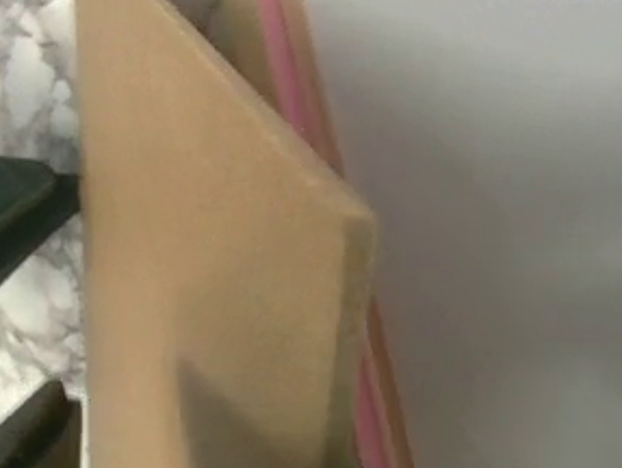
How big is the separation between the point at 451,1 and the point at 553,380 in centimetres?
9.8

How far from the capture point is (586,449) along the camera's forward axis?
21.4 centimetres

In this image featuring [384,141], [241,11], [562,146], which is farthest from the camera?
[241,11]

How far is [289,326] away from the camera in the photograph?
0.09 m

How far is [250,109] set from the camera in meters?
0.11

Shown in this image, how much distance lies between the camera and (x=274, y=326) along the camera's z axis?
0.320ft

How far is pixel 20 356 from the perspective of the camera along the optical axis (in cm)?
48.4

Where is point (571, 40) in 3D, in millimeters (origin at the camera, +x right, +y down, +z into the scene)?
(57, -43, 201)

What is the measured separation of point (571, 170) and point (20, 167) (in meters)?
0.22

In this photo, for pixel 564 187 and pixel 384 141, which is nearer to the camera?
pixel 564 187

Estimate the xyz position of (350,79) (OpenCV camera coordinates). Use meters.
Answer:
(0.010, -0.044, 0.251)

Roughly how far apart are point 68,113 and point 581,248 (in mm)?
253

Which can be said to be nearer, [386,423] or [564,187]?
[564,187]

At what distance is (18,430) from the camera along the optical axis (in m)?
0.12

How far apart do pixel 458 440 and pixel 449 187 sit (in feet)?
0.24

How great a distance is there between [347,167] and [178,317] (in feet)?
0.39

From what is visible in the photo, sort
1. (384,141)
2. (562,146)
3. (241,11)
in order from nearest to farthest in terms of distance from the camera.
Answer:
(562,146) → (384,141) → (241,11)

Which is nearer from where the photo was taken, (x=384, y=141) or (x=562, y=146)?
(x=562, y=146)

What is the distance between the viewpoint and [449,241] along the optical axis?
23.5cm

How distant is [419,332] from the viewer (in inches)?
9.78

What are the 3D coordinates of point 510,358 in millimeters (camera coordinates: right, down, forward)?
(51, 33, 226)

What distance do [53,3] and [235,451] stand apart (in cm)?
30.7

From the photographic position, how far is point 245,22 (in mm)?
278
